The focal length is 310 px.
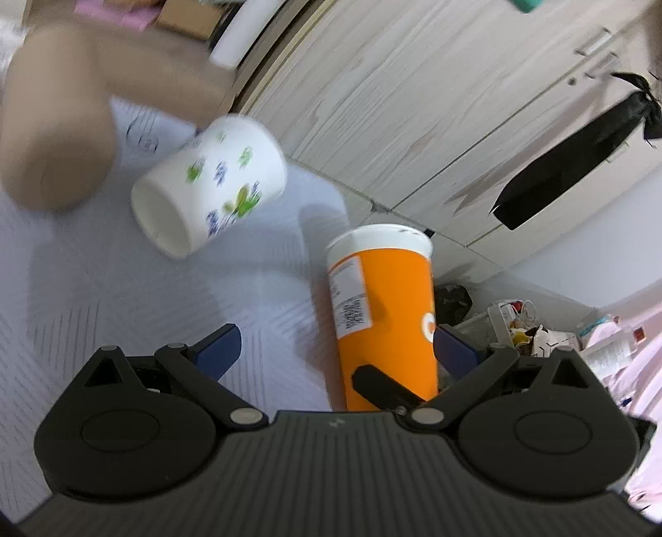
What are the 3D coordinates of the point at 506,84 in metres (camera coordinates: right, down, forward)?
(0.292, -0.292, 0.403)

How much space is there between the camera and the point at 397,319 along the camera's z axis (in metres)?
0.180

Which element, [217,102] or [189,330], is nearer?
[189,330]

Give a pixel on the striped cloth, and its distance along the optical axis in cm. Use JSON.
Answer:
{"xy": [104, 298], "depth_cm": 12.6}

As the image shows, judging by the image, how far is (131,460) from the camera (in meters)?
0.039

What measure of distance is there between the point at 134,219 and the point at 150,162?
0.165 ft

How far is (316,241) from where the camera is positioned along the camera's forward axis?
0.852ft

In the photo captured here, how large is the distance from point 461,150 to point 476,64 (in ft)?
0.616

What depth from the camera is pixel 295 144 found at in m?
0.486

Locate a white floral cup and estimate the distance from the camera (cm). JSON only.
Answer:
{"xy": [211, 203], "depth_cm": 14.6}

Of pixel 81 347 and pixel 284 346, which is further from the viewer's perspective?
pixel 284 346

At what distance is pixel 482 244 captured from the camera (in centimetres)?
90.1

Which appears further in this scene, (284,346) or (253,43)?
(253,43)

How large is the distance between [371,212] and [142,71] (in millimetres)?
533

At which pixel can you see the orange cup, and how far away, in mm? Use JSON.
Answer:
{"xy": [385, 314], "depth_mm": 181}

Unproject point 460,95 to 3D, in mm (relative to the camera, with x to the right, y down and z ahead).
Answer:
(208, -265, 427)

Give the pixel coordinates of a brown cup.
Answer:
(54, 128)

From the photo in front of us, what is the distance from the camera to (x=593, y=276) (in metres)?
0.829

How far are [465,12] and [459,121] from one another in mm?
206

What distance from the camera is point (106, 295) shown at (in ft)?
0.419

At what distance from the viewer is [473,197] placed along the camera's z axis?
669 mm
